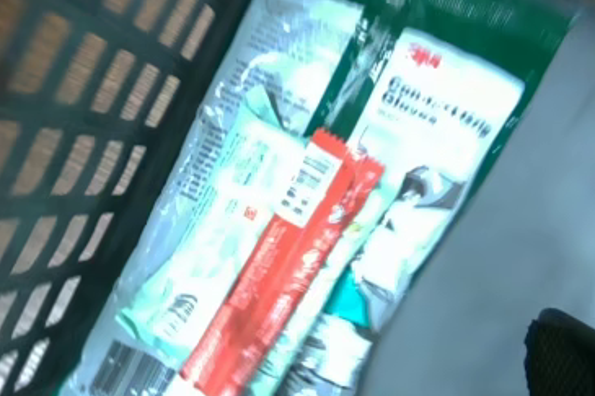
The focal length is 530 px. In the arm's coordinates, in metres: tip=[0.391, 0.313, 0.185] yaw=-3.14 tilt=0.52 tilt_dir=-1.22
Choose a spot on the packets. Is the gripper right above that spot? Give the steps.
Packets: at (284, 235)
Spot straight below the gripper: (307, 246)
Error right in the image ≈ -0.010 m
Error up in the image ≈ 0.005 m
Image right, in the arm's axes = (cos(yaw), sin(yaw)) = (cos(-3.14), sin(-3.14)) = (-1.000, -0.002)
Image up, in the arm's axes = (-sin(yaw), cos(yaw)) = (0.002, -1.000)
Move = error right × image right + error up × image up = -0.010 × (-1.000, -0.002) + 0.005 × (0.002, -1.000) = (0.010, -0.005) m
Goal = tip + move = (0.391, 0.313) + (0.010, -0.005) = (0.401, 0.308) m
Distance to move = √(0.010² + (-0.005)²) = 0.011 m
Lined up (within 0.02 m)? 0.011 < 0.02, so yes
